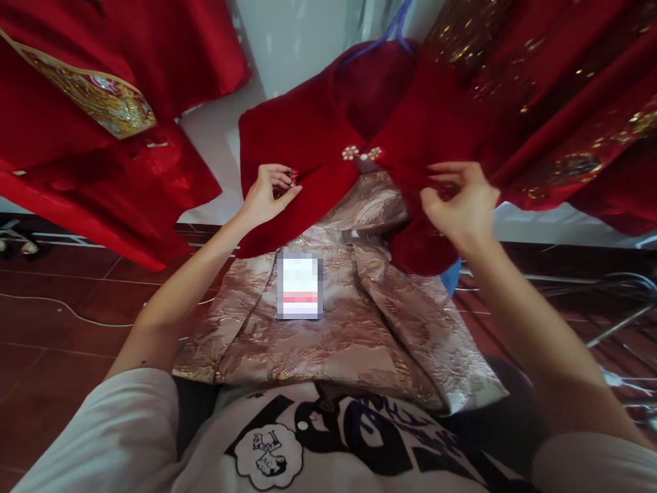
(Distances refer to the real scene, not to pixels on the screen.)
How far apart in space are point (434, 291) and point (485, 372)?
165 mm

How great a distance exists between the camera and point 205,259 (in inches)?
11.27

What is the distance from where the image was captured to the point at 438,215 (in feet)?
0.948

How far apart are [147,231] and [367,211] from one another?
26.31 inches

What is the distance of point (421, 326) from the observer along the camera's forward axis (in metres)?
0.365

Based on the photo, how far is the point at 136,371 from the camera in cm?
17.7

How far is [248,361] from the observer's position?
0.883ft

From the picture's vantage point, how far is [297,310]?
38.3cm

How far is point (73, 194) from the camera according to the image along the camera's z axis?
400mm

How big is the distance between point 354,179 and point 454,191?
139 millimetres

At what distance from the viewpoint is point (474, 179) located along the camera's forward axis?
0.907 feet

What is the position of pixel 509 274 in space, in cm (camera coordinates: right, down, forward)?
(19.3, 4.1, 27.9)

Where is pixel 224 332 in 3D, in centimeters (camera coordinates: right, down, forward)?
(-15.5, 17.0, 30.7)

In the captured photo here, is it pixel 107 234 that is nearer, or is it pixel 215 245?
pixel 215 245

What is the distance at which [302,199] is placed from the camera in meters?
0.372

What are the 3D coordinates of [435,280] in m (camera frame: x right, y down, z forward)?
(0.207, 0.091, 0.481)

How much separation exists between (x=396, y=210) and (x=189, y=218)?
3.088 feet

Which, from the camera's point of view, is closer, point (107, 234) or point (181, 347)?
point (181, 347)

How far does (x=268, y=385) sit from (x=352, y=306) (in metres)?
0.194

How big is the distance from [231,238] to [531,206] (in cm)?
40.2
